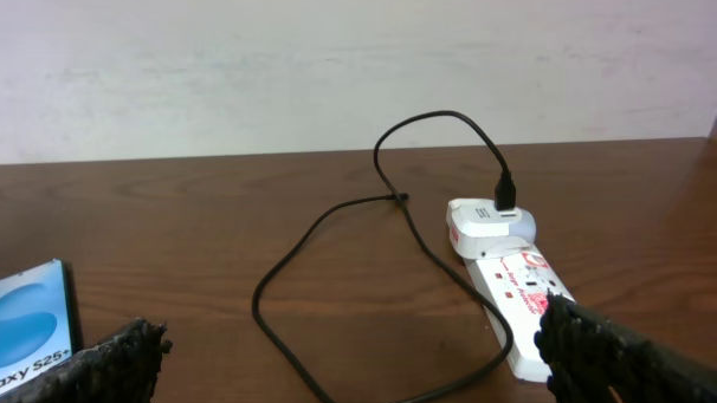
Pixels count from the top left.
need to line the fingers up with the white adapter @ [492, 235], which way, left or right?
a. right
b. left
a

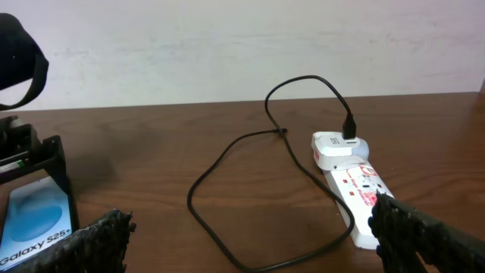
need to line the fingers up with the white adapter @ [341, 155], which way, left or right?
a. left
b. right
b

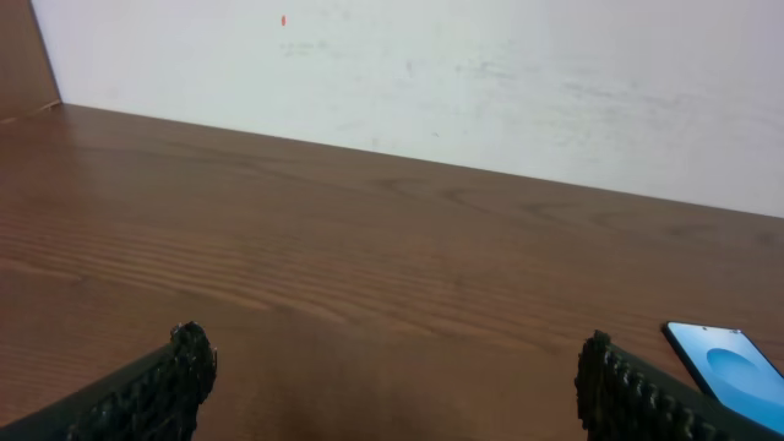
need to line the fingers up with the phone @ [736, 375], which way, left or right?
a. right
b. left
a

